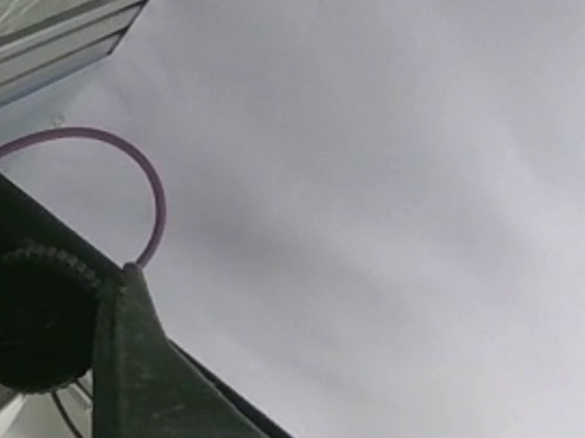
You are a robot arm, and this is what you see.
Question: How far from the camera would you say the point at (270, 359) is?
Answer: Approx. 726 mm.

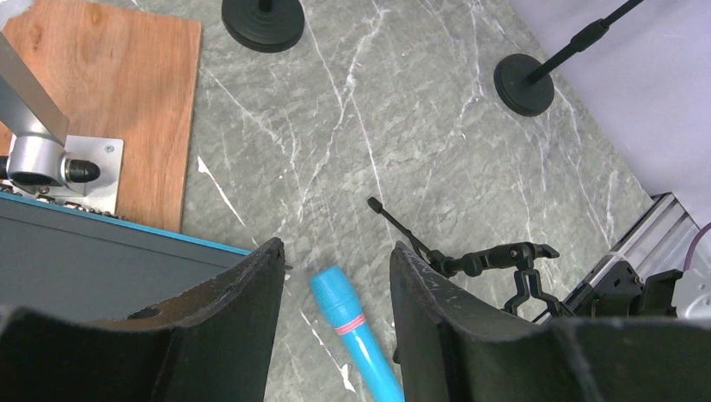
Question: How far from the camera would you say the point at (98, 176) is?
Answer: Approx. 354 mm.

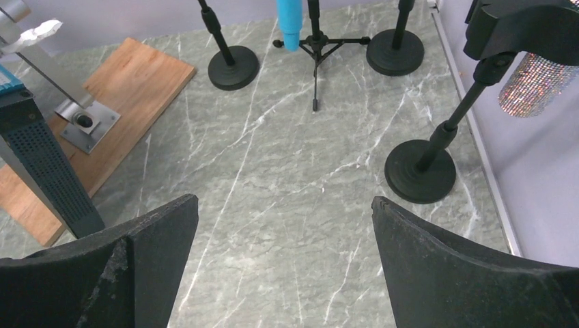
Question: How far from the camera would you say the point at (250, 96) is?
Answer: Approx. 600 mm.

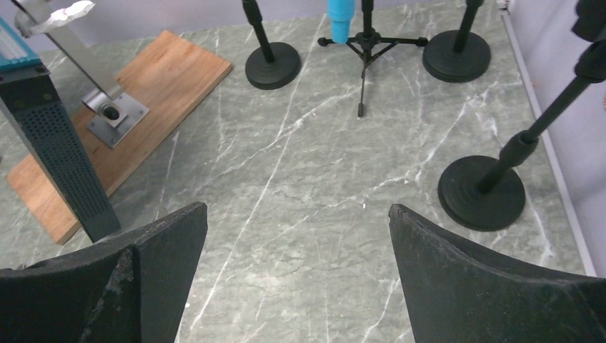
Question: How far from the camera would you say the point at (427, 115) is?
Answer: Approx. 502 mm.

